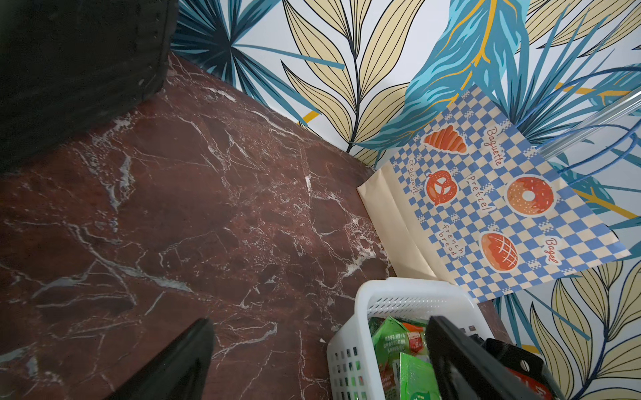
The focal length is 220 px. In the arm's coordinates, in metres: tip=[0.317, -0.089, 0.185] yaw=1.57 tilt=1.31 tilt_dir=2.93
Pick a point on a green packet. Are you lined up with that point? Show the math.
Green packet: pixel (417, 385)
Where the gripper would land if it went straight down: (198, 380)
Gap right in the image ≈ 0.167 m
Gap up in the image ≈ -0.002 m
Image right, in the arm's axes = (cos(yaw), sin(yaw)) = (cos(1.57), sin(1.57)) = (0.001, 1.000)
Image up, in the arm's axes = (-sin(yaw), cos(yaw)) = (-1.000, 0.001)
Move = gap right · image right + gap up · image up = 0.167 · (0.001, 1.000) + (-0.002) · (-1.000, 0.001) = (0.002, 0.167) m
New position = tip + move = (0.317, -0.089) + (0.002, 0.167) = (0.319, 0.078) m
Length of the move = √(0.002² + 0.167²) = 0.167 m
Lined up (within 0.02 m)? 0.167 ≥ 0.02, so no
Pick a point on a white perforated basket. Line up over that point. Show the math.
White perforated basket: pixel (395, 296)
Where the gripper would land if it went straight down: (198, 380)
Gap right in the image ≈ 0.158 m
Gap up in the image ≈ 0.072 m
Image right, in the arm's axes = (cos(yaw), sin(yaw)) = (cos(1.57), sin(1.57)) = (0.001, 1.000)
Image up, in the arm's axes = (-sin(yaw), cos(yaw)) = (-1.000, 0.001)
Move = gap right · image right + gap up · image up = 0.158 · (0.001, 1.000) + 0.072 · (-1.000, 0.001) = (-0.072, 0.158) m
New position = tip + move = (0.317, -0.089) + (-0.072, 0.158) = (0.245, 0.069) m
Length of the move = √((-0.072)² + 0.158²) = 0.174 m
Lined up to begin with (within 0.02 m)? 0.174 ≥ 0.02, so no
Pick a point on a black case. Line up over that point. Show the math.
Black case: pixel (83, 52)
Where the gripper would land if it went straight down: (198, 380)
Gap right in the image ≈ -0.179 m
Gap up in the image ≈ 0.170 m
Image right, in the arm's axes = (cos(yaw), sin(yaw)) = (cos(1.57), sin(1.57)) = (0.001, 1.000)
Image up, in the arm's axes = (-sin(yaw), cos(yaw)) = (-1.000, 0.001)
Move = gap right · image right + gap up · image up = -0.179 · (0.001, 1.000) + 0.170 · (-1.000, 0.001) = (-0.170, -0.179) m
New position = tip + move = (0.317, -0.089) + (-0.170, -0.179) = (0.147, -0.268) m
Length of the move = √((-0.170)² + (-0.179)²) = 0.247 m
Lined up to begin with (within 0.02 m)? 0.247 ≥ 0.02, so no
